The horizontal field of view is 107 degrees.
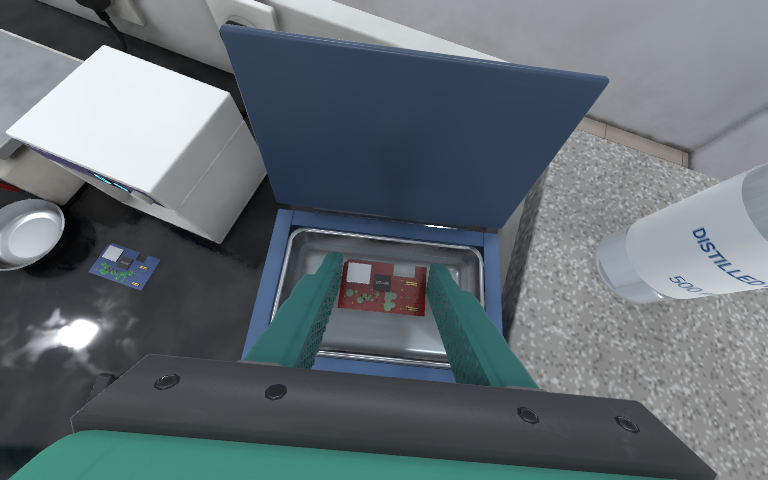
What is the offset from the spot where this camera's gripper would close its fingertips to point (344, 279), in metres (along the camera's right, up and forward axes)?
(-0.030, -0.005, 0.002)

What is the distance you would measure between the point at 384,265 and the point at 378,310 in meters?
0.033

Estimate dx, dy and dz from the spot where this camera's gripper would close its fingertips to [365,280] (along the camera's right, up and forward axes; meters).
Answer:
(-0.014, -0.005, 0.001)

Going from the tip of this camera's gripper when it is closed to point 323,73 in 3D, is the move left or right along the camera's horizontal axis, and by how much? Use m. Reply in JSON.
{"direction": "left", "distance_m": 0.030}

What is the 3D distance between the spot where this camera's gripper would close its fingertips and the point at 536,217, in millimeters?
171

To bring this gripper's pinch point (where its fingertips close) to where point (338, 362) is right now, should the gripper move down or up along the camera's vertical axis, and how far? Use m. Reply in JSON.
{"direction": "down", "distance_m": 0.057}

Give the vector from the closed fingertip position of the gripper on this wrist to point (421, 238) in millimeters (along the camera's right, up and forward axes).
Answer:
(28, 25, 18)

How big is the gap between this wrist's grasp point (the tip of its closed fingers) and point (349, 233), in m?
0.042

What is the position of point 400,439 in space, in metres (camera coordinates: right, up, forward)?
(0.003, -0.040, 0.058)

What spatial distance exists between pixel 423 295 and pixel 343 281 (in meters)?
0.059

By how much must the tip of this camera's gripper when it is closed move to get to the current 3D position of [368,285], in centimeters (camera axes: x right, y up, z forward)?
(-1.2, -0.9, 0.2)

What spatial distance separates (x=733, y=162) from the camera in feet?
4.052

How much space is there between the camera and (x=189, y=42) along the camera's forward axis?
39.0 cm

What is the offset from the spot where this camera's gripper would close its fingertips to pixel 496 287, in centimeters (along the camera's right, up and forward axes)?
(8.3, -1.2, 0.9)

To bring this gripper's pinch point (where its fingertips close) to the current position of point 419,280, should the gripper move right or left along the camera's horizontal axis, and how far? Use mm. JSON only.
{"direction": "right", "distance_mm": 25}

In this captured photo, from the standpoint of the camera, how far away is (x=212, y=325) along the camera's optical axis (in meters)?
0.298

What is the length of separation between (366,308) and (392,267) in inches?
1.39

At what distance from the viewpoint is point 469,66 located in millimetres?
129

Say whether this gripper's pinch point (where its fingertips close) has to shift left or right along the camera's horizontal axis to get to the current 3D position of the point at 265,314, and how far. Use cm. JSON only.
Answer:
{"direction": "left", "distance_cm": 8.2}

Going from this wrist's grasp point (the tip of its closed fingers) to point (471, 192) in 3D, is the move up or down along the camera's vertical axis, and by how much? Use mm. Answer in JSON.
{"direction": "up", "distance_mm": 56}
